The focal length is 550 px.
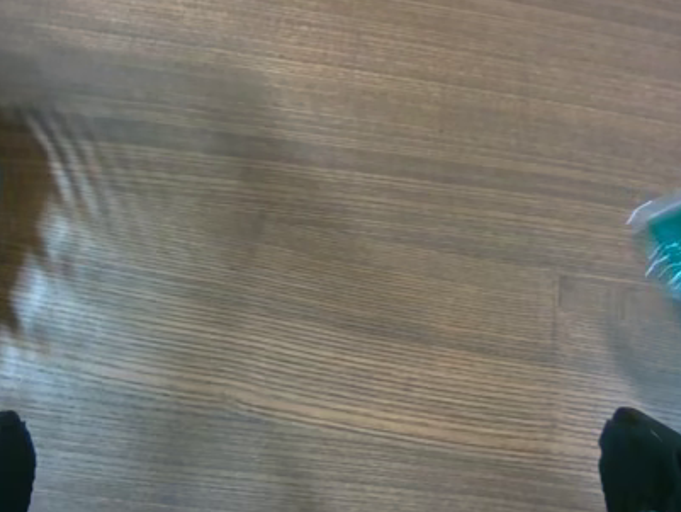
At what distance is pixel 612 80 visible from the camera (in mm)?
355

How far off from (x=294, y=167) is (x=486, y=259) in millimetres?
116

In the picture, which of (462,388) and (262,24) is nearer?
(462,388)

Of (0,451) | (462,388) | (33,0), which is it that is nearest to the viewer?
(0,451)

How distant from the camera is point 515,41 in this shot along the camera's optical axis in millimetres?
354

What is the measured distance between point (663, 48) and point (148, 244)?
352 millimetres

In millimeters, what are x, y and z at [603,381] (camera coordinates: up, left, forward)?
(-65, -136, 291)

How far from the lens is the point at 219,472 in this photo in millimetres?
251

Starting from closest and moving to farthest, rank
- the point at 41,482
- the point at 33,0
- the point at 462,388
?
the point at 41,482, the point at 462,388, the point at 33,0

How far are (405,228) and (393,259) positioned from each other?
0.063ft

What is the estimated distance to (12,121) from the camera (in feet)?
0.95

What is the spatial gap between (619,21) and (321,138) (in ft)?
0.74

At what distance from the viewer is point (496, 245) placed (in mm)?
306

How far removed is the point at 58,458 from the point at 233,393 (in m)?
0.08

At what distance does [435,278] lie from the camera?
0.29m

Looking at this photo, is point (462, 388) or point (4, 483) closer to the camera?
point (4, 483)

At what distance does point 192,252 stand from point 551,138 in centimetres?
22.0

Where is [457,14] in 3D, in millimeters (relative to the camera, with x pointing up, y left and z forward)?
(156, -75, 355)

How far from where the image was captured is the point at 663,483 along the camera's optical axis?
0.08 metres

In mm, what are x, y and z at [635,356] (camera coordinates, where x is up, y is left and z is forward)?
(-53, -157, 298)

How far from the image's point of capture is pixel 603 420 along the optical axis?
0.28 meters

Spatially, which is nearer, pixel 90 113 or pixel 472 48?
pixel 90 113

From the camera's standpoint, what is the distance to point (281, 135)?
1.013 feet
